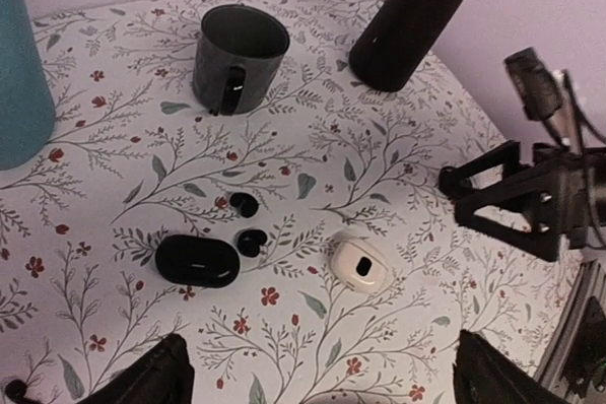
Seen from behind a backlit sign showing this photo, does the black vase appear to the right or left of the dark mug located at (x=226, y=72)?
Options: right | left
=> left
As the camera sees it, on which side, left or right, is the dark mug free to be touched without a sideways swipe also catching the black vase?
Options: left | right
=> left
